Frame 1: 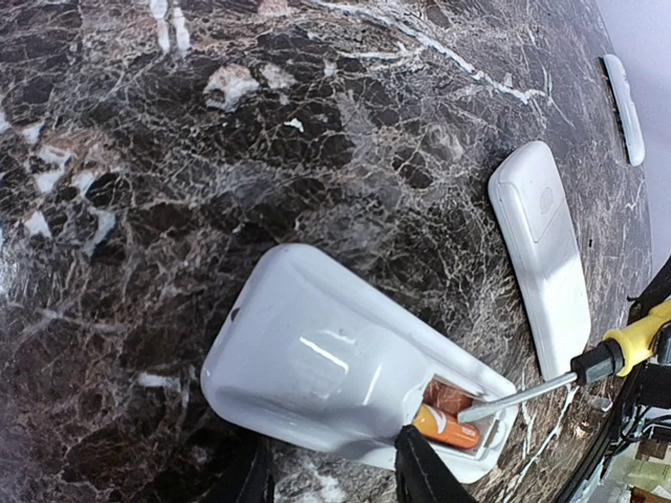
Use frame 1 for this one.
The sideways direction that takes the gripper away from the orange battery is left.
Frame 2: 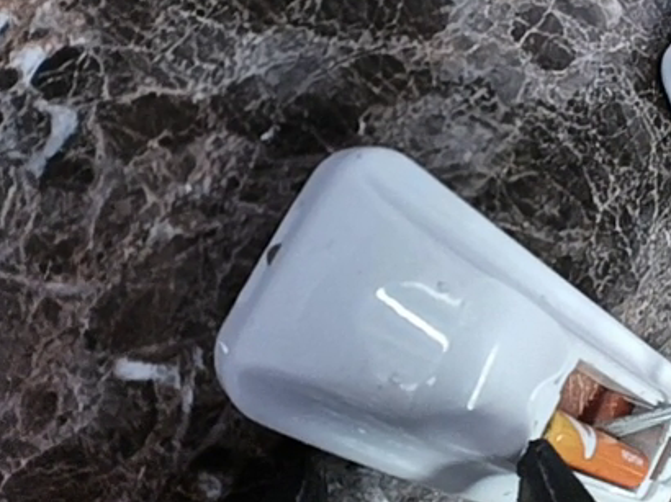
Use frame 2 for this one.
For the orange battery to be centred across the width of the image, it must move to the left.
